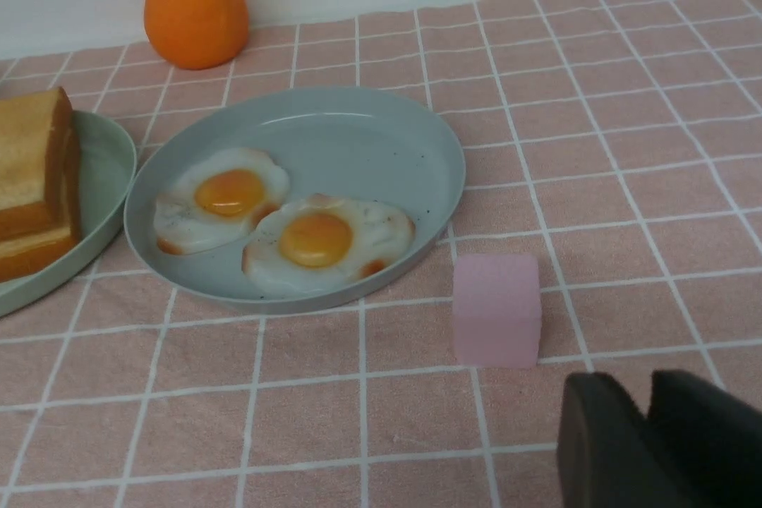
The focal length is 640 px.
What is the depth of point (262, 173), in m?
0.373
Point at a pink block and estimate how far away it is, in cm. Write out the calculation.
Position in the image: (496, 309)
Endpoints: (497, 253), (497, 366)
Size in pixels = 366 - 253 = 113 px
True size ≈ 4.8 cm
Distance = focal length × true size / size in pixels = 640 × 4.8 / 113 = 27.2 cm
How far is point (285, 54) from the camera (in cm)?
50.0
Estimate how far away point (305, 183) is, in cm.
37.1
